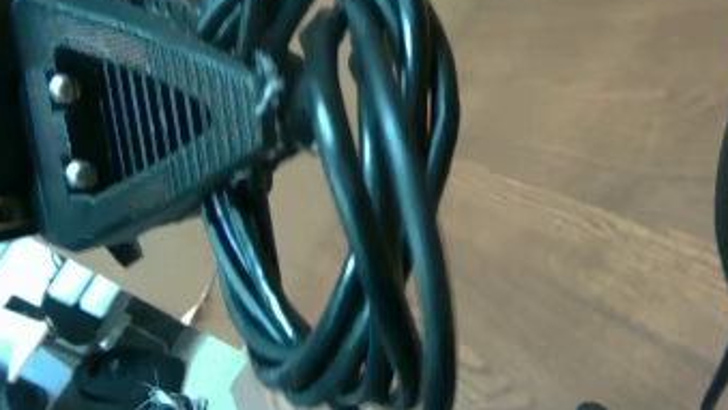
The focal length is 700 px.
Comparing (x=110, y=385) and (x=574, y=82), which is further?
(x=110, y=385)

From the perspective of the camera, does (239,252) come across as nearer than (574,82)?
Yes

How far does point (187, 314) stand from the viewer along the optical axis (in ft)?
3.200

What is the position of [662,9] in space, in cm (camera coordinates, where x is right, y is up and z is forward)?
(29.1, 19.1, 65.8)

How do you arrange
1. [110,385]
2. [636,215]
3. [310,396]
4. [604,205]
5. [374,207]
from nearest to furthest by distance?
1. [374,207]
2. [310,396]
3. [636,215]
4. [604,205]
5. [110,385]

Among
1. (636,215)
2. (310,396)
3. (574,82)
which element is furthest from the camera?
(574,82)

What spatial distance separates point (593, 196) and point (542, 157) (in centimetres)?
10.4

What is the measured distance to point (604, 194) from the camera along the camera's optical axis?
588mm

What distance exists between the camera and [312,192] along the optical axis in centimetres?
104.0

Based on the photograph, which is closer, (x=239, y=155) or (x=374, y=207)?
(x=374, y=207)

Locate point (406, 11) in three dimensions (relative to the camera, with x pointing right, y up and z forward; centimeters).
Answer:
(0.7, 3.1, 11.1)

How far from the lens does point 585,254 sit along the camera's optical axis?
569 mm

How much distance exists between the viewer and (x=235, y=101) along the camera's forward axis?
0.452 feet

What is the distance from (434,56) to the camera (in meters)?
0.114

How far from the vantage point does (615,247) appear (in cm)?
54.2

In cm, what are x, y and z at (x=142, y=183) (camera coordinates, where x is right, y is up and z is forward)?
(-5.0, 0.5, 15.9)

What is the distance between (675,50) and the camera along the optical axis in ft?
2.005

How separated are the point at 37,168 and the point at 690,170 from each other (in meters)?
0.476

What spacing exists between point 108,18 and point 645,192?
48.6cm

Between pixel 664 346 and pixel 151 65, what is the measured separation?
0.413 m

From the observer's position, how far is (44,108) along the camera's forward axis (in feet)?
0.563

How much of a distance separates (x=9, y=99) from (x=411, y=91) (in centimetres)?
11.8
